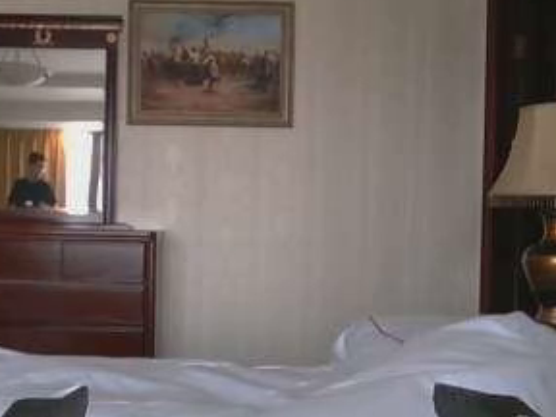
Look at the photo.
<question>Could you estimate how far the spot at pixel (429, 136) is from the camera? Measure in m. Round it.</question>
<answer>3.8 m.</answer>
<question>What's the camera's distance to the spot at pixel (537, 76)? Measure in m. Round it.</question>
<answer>3.7 m.</answer>
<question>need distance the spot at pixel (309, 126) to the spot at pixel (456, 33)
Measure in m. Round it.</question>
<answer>0.9 m.</answer>
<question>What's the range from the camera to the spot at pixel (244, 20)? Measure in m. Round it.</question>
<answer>3.7 m.</answer>
